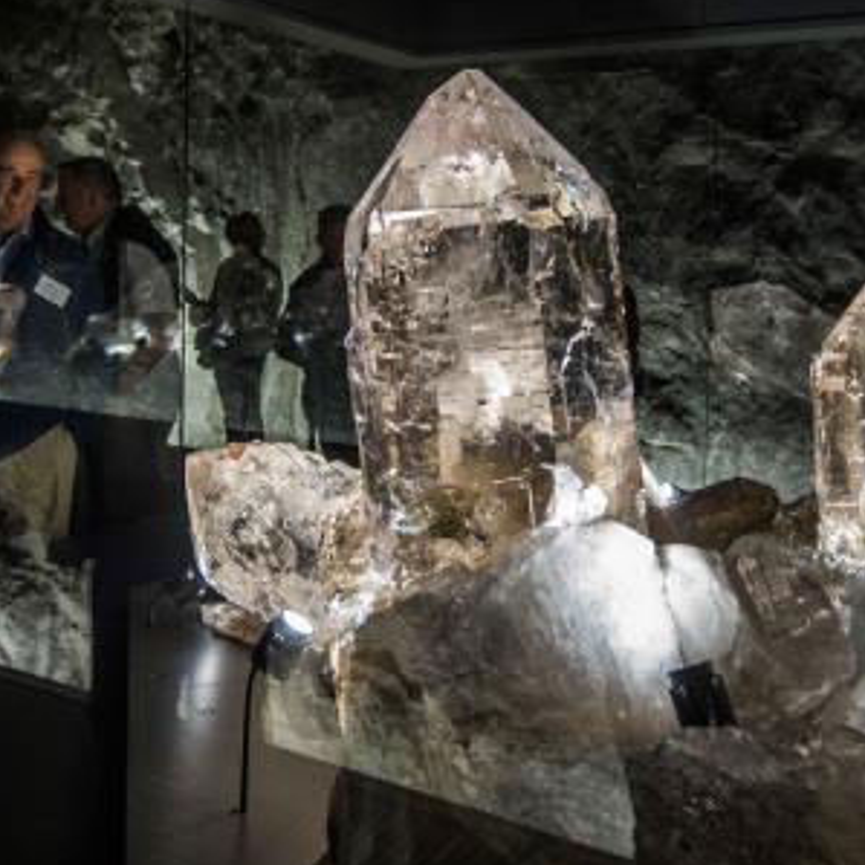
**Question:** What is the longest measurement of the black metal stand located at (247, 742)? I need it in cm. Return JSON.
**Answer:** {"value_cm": 23.3}

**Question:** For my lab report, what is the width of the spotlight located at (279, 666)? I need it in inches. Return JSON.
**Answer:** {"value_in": 2.4}

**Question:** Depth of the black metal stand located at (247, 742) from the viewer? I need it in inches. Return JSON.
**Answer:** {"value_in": 106.7}

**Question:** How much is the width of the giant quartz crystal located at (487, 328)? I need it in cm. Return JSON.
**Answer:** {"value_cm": 45.4}

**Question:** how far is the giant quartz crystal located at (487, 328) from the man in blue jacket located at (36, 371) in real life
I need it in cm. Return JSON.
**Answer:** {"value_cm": 108.0}

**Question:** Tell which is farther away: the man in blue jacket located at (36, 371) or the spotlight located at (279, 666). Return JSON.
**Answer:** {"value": "man in blue jacket"}

